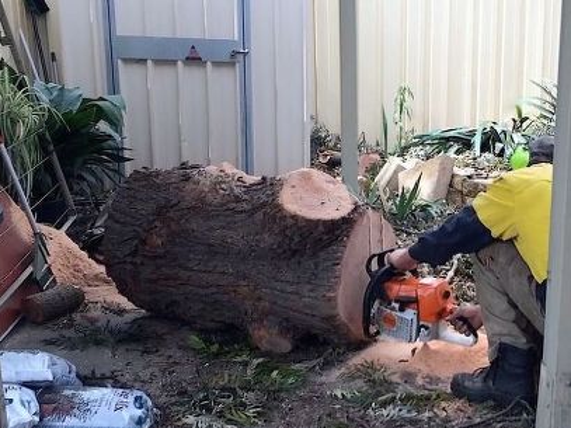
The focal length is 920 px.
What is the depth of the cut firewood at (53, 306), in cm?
482.8
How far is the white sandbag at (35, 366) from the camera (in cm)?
360.4
